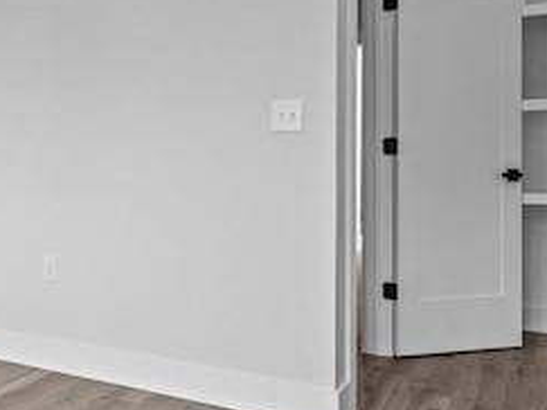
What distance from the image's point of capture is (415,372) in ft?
11.3

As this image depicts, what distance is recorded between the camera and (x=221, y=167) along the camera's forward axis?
2850mm

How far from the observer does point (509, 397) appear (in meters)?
3.14

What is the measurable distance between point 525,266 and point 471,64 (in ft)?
4.19

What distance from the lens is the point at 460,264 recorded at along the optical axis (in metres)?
3.71

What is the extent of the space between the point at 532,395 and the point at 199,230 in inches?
60.6

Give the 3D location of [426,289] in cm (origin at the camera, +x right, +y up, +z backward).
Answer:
(72, -41, -367)

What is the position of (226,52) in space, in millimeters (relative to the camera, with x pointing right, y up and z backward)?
(-201, 618, -2802)

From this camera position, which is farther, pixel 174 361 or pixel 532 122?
pixel 532 122

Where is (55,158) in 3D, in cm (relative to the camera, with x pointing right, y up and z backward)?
(-104, 22, -317)

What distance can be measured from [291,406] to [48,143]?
5.24 feet

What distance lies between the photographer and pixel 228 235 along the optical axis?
2.86 meters

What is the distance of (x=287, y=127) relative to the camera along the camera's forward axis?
2.72 m

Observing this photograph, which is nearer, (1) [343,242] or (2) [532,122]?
(1) [343,242]

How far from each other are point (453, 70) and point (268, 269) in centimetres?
154

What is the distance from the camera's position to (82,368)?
10.3 ft

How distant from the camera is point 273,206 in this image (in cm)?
278

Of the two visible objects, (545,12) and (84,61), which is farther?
(545,12)

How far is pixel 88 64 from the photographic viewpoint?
10.0 ft

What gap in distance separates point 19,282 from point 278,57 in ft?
5.54

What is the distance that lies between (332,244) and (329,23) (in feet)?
2.69
